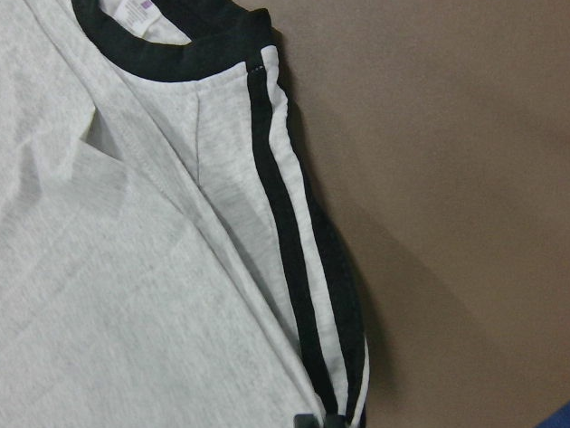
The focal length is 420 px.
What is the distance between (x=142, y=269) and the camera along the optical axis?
229mm

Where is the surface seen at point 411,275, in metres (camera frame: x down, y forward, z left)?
(0.027, 0.181, -0.055)

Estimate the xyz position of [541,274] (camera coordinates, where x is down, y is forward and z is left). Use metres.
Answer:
(0.024, 0.163, -0.100)

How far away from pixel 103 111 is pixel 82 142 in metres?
0.023

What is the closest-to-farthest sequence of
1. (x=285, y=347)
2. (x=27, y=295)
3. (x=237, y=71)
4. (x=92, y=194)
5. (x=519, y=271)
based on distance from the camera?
(x=519, y=271)
(x=285, y=347)
(x=237, y=71)
(x=92, y=194)
(x=27, y=295)

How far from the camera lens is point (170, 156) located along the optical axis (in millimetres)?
225

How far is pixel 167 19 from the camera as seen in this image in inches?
9.13

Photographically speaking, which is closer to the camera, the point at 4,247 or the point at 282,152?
the point at 282,152

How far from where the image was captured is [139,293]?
0.229 m

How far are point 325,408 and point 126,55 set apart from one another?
0.214 m

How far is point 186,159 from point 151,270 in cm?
6.3

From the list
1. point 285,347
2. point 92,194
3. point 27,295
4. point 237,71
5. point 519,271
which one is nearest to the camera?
point 519,271

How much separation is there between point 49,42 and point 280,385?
9.70 inches

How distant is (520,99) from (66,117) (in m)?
0.242

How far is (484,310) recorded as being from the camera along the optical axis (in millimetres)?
170

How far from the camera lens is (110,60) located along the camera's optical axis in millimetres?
243

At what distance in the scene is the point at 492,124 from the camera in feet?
0.563

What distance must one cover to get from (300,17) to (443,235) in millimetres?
124

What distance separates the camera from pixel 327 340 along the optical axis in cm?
18.3

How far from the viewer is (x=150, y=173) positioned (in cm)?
22.9

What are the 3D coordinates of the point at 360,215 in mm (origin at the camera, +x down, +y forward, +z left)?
(1, 190, -34)

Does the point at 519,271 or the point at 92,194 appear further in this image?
the point at 92,194

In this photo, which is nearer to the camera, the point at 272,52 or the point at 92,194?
the point at 272,52
